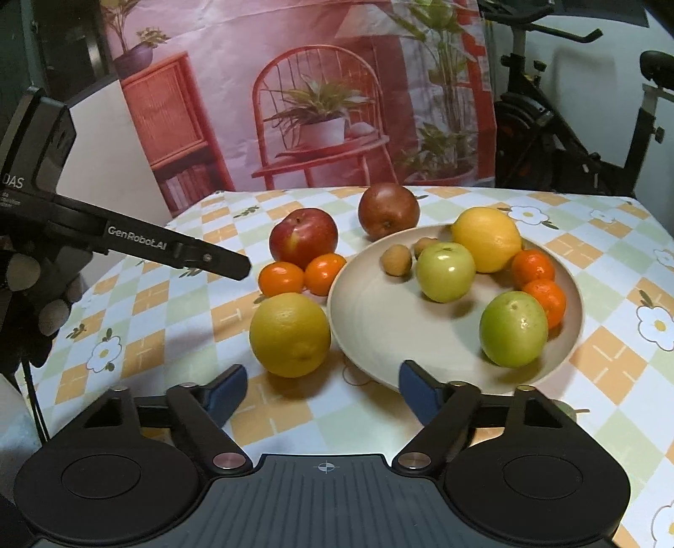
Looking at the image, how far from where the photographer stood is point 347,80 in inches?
31.00

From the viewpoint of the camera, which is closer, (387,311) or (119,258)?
(387,311)

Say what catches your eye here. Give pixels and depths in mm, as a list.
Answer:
- printed backdrop (320, 106): 815 mm
- big yellow orange (290, 333): 188 mm
- beige plate (378, 321): 237 mm

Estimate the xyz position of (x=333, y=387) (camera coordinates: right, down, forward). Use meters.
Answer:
(0.007, 0.061, 0.204)

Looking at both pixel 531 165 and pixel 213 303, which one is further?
pixel 531 165

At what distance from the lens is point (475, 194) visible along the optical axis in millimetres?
392

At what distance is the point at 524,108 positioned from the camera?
87.0 centimetres

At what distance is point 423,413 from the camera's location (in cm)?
10.0

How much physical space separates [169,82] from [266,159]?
380 mm

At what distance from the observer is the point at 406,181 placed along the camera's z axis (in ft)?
3.40

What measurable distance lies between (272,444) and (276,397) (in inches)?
1.46

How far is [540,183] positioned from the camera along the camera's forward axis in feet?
3.23

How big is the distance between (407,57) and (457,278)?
0.97 m

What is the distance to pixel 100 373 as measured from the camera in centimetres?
26.5

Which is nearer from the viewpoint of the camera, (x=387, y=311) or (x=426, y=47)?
(x=387, y=311)

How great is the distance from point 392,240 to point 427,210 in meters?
0.13

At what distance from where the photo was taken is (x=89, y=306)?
39.3 centimetres

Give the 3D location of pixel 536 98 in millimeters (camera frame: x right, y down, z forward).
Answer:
(805, -739, 804)
